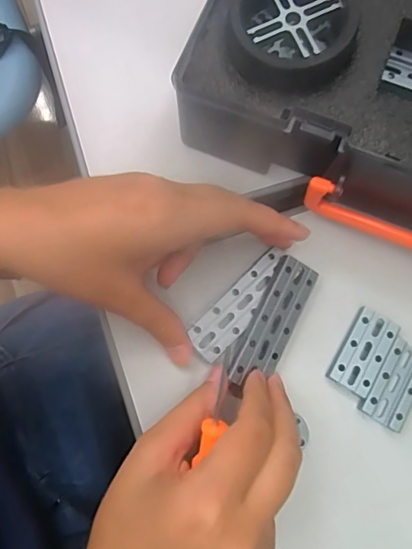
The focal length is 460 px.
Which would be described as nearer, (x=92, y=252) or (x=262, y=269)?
(x=92, y=252)

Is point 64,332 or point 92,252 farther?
point 64,332

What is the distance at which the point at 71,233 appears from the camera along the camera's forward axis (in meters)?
0.222

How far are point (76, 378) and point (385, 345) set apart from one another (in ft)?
0.852

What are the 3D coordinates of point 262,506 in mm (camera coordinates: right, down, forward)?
(24, 98, 210)

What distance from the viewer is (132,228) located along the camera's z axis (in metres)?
0.223

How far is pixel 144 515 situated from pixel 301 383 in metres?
0.115

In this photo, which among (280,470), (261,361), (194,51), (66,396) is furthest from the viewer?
(66,396)

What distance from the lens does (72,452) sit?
0.396 meters

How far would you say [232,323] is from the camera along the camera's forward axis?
0.277m

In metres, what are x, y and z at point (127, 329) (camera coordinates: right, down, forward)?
(-0.048, 0.033, 0.283)

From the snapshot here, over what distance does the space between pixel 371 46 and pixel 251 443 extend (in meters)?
0.212

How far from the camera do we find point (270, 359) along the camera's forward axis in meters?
0.273

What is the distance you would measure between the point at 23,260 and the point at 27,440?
236mm

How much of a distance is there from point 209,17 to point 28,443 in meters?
0.355

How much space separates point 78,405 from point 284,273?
234mm

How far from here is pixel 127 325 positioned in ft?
0.929

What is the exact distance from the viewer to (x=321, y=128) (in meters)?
0.232

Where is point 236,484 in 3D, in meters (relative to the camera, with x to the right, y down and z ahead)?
(0.012, 0.088, 0.205)

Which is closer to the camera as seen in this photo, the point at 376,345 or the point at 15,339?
the point at 376,345

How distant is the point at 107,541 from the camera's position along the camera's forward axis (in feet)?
0.719

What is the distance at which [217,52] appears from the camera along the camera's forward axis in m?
0.244

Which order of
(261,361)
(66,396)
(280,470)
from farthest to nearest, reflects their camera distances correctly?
(66,396) → (261,361) → (280,470)
